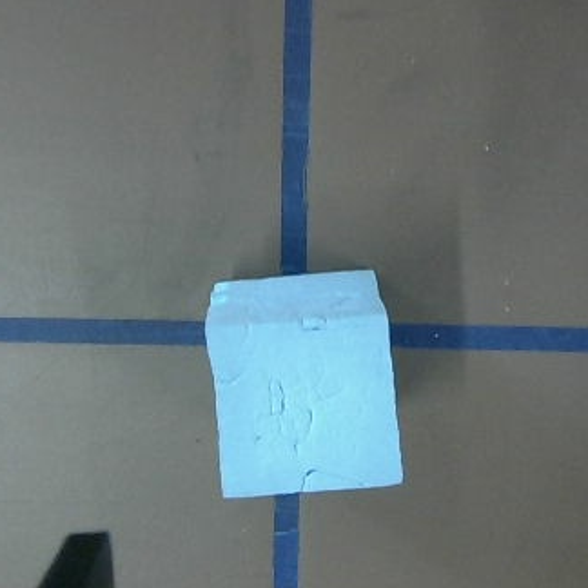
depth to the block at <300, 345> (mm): 264
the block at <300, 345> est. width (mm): 55
